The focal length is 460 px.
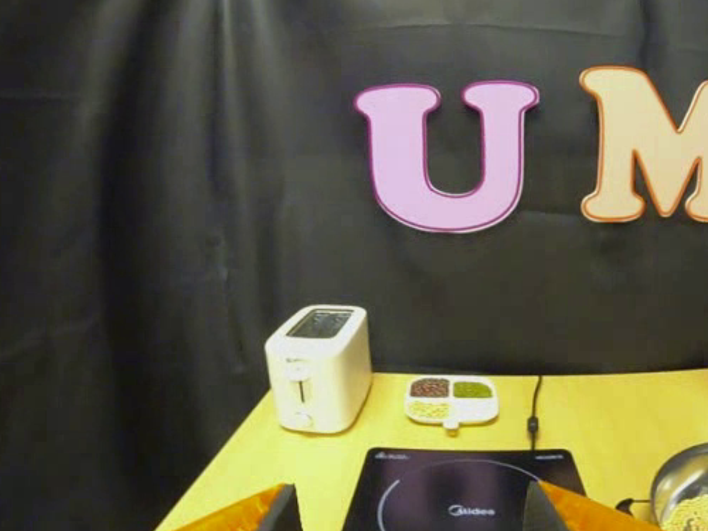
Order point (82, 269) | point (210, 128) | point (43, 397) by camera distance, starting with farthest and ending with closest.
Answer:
point (210, 128), point (82, 269), point (43, 397)

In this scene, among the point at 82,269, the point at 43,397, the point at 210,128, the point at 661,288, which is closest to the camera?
the point at 43,397

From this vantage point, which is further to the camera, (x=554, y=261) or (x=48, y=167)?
(x=554, y=261)

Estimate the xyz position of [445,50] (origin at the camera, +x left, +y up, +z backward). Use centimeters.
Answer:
(-14.7, 43.3, -70.4)

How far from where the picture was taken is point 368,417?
69.9cm

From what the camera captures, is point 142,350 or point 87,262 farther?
point 142,350

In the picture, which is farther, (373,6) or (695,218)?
(373,6)

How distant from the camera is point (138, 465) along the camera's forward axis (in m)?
0.676

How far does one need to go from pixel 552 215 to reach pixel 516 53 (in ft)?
1.095

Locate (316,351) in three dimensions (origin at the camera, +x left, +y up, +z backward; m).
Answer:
(0.054, -0.136, -0.622)

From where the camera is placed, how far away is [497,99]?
695 millimetres

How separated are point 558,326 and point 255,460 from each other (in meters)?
0.585

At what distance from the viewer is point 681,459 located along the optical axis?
0.380m

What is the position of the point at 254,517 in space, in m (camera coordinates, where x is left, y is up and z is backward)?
(0.033, -0.086, -0.117)

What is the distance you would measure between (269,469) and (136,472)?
0.313 m

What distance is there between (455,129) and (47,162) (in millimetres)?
660

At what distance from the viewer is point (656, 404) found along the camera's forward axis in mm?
625

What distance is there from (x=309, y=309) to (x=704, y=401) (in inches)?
29.93

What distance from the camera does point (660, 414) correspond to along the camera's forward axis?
1.950ft

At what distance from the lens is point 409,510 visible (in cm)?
40.8

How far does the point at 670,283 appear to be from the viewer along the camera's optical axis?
0.680 metres

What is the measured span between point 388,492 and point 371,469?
4.8 cm

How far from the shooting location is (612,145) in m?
0.648
